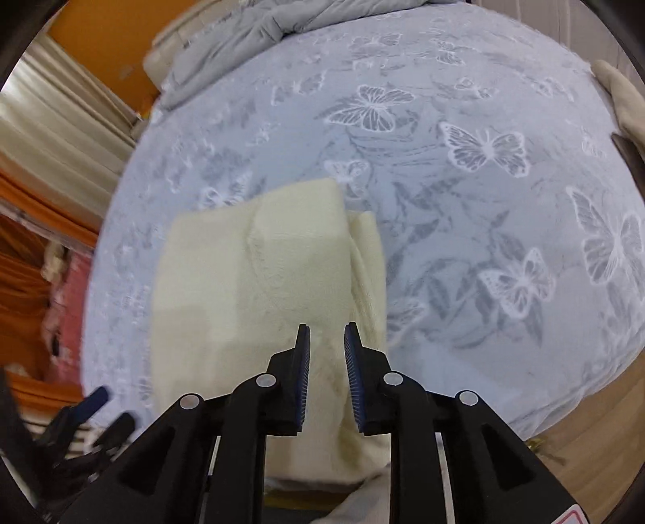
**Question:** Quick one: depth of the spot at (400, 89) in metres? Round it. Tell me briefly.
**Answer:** Estimated at 0.30 metres.

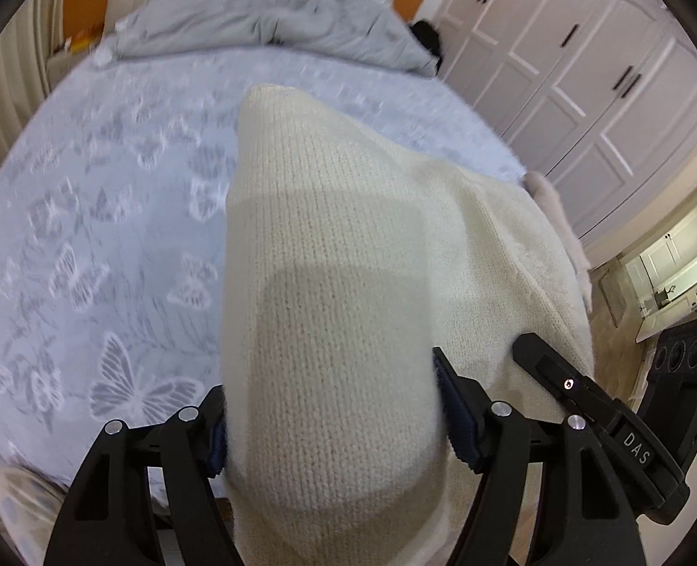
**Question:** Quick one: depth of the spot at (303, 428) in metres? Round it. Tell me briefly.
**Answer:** Estimated at 0.07 metres.

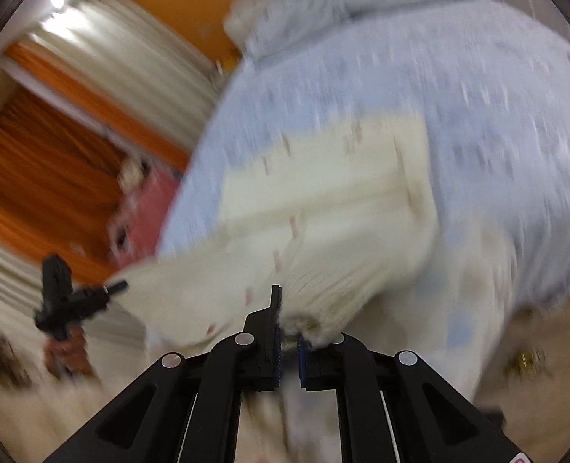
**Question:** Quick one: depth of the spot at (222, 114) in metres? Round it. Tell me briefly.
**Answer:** Estimated at 0.97 metres.

